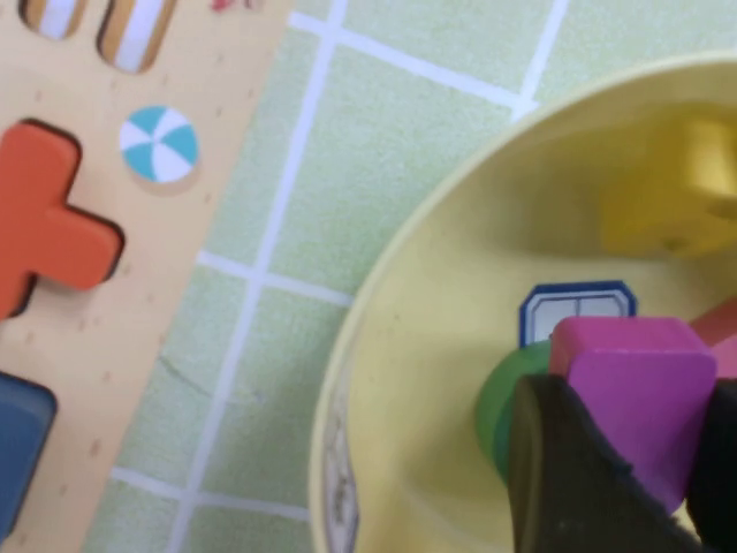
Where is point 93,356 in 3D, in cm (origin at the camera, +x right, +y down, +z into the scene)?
(-5.2, 1.4, 13.3)

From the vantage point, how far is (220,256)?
13.5 cm

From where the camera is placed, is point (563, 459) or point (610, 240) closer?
point (563, 459)

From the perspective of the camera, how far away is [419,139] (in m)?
0.14

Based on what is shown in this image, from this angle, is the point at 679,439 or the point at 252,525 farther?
the point at 252,525

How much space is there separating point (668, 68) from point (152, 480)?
119 mm

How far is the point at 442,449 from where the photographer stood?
0.14 metres

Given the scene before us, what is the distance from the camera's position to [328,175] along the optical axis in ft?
0.44

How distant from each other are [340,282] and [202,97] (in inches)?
1.70

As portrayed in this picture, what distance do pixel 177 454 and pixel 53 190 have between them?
56 mm

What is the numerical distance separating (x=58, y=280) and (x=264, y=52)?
0.06m

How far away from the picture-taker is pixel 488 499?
0.455ft

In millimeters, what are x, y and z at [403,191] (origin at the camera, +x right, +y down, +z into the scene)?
(6, -18, 137)

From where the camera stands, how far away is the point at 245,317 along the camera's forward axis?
13.8 centimetres

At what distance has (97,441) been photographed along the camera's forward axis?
0.14m

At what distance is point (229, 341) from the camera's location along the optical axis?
0.14m
